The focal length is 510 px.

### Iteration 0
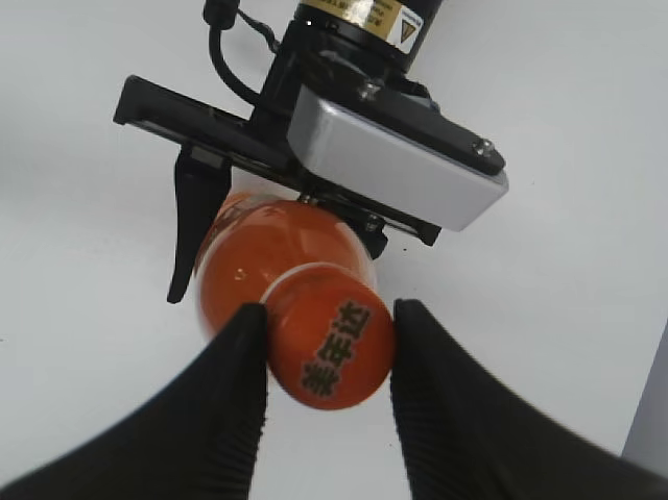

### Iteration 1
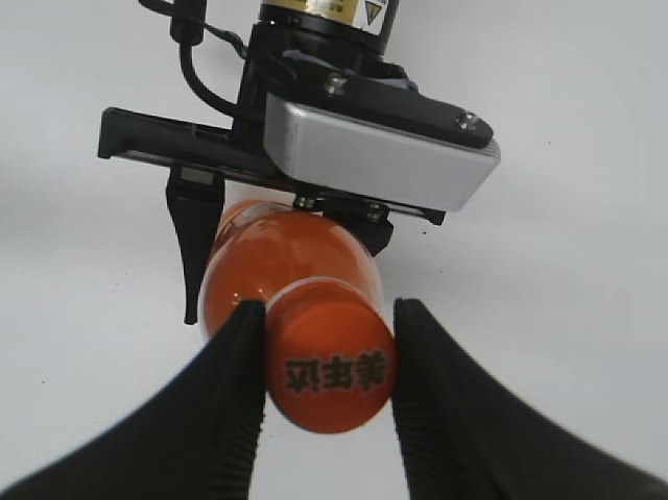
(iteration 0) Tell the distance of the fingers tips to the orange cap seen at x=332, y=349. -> ~0.01m
